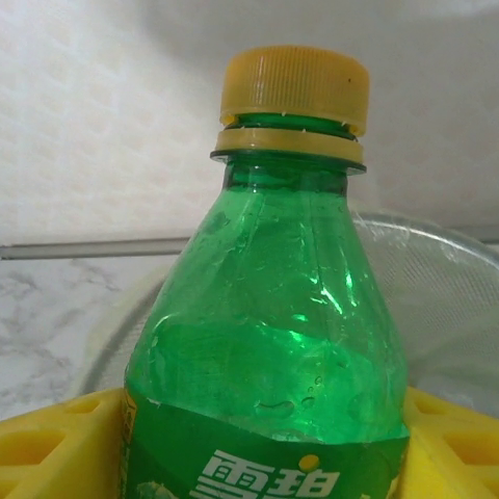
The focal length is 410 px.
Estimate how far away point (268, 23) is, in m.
0.343
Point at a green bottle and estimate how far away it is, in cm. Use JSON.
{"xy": [266, 374], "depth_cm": 6.8}
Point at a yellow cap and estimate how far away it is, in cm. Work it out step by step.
Location: (285, 78)
Endpoints: (225, 82), (367, 94)
Size in pixels = sqrt((367 - 225)^2 + (94 - 82)^2) = 143 px
Actual size: about 2.9 cm
Distance = focal length * actual size / size in pixels = 410 * 2.9 / 143 = 8.3 cm
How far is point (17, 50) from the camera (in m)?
0.395
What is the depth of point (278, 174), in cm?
8.1
